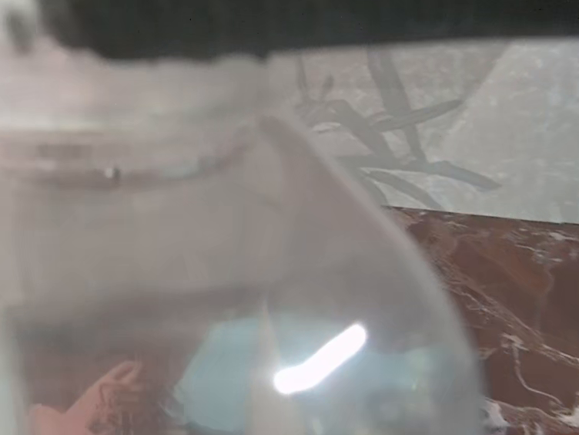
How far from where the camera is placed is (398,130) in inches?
27.04

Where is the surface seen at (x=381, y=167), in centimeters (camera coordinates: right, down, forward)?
(10.5, -6.0, 71.6)

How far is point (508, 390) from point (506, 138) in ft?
1.01

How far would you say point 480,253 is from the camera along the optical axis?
57.6 cm

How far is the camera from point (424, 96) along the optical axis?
25.94 inches

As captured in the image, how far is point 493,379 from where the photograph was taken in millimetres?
444

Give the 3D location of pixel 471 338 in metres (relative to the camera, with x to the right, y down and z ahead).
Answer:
(0.134, 0.089, 0.477)

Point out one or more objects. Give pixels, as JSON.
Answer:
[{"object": "wide bottle", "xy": [91, 419]}]

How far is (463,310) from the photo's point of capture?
1.658 ft

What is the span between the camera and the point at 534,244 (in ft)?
1.93

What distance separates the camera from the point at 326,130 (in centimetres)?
71.1

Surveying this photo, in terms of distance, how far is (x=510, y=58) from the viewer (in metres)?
0.62
